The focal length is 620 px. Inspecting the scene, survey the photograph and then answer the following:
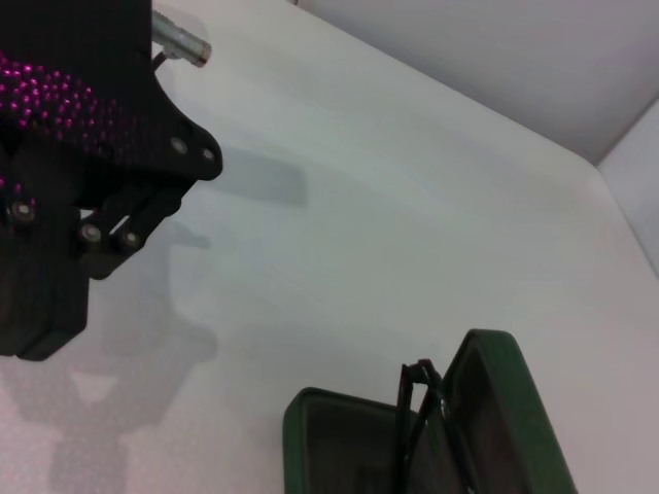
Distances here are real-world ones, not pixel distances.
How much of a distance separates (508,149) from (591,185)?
0.118 metres

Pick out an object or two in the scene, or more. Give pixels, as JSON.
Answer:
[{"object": "thin black-framed glasses", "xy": [424, 413]}]

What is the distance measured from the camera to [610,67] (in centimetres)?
62.2

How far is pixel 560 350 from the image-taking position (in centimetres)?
43.3

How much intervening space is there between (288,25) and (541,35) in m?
0.238

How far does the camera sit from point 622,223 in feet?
2.124

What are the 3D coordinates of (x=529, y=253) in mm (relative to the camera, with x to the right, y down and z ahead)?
(158, 4, 511)

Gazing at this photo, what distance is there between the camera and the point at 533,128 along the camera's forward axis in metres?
0.682

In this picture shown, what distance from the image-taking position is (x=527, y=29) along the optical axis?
0.591 m

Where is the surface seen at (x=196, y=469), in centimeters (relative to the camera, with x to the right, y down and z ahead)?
(-5.4, 8.5, 24.2)

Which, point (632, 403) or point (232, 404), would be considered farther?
point (632, 403)

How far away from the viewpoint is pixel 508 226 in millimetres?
526

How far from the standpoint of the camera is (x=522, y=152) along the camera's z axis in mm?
663

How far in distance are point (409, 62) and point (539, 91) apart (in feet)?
0.447

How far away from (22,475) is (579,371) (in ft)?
1.137

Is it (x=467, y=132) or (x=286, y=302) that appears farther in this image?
(x=467, y=132)

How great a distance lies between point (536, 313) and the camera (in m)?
0.451

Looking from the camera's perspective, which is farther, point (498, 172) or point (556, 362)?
point (498, 172)
